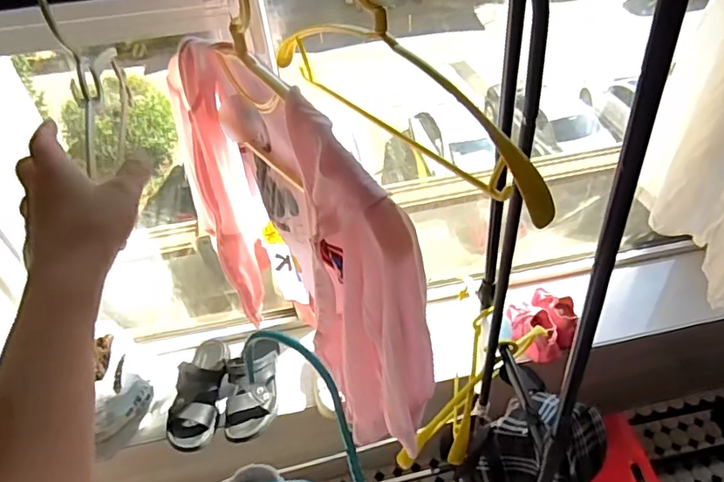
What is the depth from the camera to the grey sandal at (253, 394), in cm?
124.8
